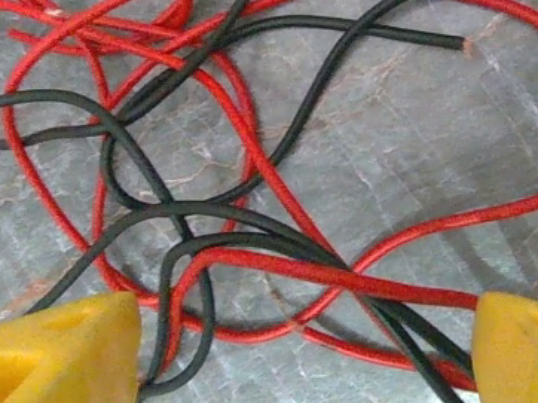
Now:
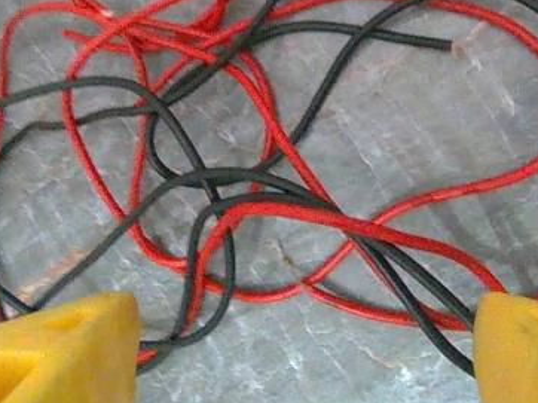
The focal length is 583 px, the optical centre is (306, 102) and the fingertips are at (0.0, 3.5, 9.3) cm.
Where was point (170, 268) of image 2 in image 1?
[142, 303]
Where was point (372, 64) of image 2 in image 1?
[368, 66]
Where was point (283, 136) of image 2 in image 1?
[263, 156]
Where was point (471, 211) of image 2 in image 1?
[490, 239]
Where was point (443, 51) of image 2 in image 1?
[453, 49]
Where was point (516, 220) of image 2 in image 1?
out of view
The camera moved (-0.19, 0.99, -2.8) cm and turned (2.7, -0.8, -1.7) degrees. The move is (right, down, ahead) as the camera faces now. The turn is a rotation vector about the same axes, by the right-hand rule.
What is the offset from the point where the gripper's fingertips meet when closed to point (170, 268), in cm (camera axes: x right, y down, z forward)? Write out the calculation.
Same point in image 1: (142, 303)
Lens distortion: small
Corrected for the turn = (142, 303) rotated by (-2.7, 0.8, 1.7) degrees = (142, 328)
Shift in y = 328 − 268 = 60 px
Pixels from centre = 328 − 102 = 226 px
Depth = (focal length × move down − pixels from centre × move ahead) ÷ shift = (583 × 0.99 − 226 × (-2.8)) ÷ 60 = (577.17 − (-632.8)) ÷ 60 = 1209.97 ÷ 60 = 20.2 cm
Right of the camera = (x − centre x) × depth ÷ focal length = (170 − 306) × 20.2 ÷ 583 = -4.7 cm
Down from the camera = (y − centre y) × depth ÷ focal length = (268 − 102) × 20.2 ÷ 583 = 5.8 cm
From the fingertips = (right, down, depth) − fingertips = (-4.7, 5.8, 20.2) − (0.0, 3.5, 9.3) = (-4.7, 2.3, 10.9) cm
Between the fingers? no
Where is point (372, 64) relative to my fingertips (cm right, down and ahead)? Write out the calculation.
Same point in image 1: (368, 66)
Lens distortion: small
Corrected for the turn = (368, 66) rotated by (-2.7, 0.8, 1.7) degrees = (377, 95)
Shift in y = 95 − 64 = 31 px
Pixels from centre = 95 − 102 = -7 px
Depth = (focal length × move down − pixels from centre × move ahead) ÷ shift = (583 × 0.99 − (-7) × (-2.8)) ÷ 31 = (577.17 − 19.6) ÷ 31 = 557.57 ÷ 31 = 18.0 cm
Right of the camera = (x − centre x) × depth ÷ focal length = (372 − 306) × 18.0 ÷ 583 = 2.0 cm
Down from the camera = (y − centre y) × depth ÷ focal length = (64 − 102) × 18.0 ÷ 583 = -1.2 cm
From the fingertips = (right, down, depth) − fingertips = (2.0, -1.2, 18.0) − (0.0, 3.5, 9.3) = (2.0, -4.7, 8.7) cm
Between the fingers? no
